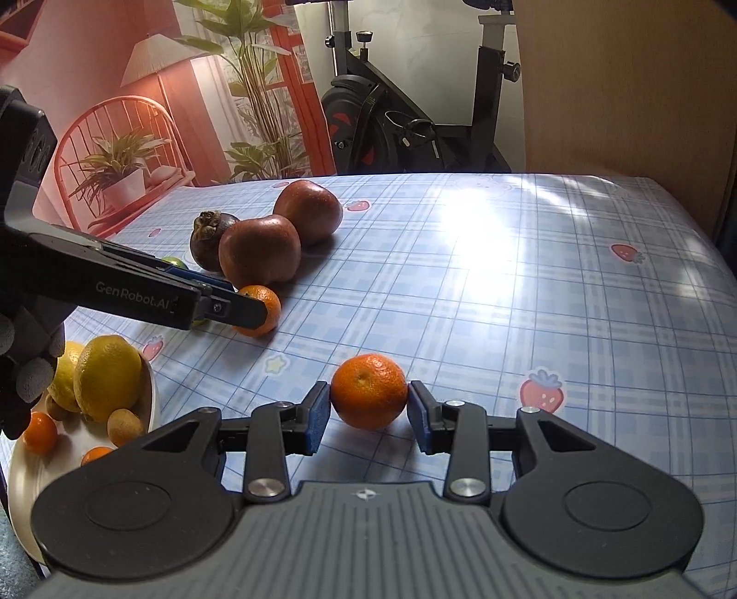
Q1. Of the table at (507, 286) and the small mandarin at (369, 392), is the latter farther from the camera? Write 1 for yes and 0 for no.
A1. 0

Q2. The table at (507, 286) is how far from the small mandarin at (369, 392)? Roughly is fine.
A2. Approx. 0.14 metres.

Q3. Tell me how far it is between the surface at (426, 164) and the surface at (197, 386). Roughly is fine.
A3. Approx. 0.99 metres.

Q4. Which has the larger distance to the camera, the surface at (197, 386) or the surface at (452, 201)?
A4. The surface at (452, 201).

Q5. Tell me how much more distant the surface at (347, 42) is than the surface at (594, 290). Roughly is fine.
A5. Approx. 0.73 metres.

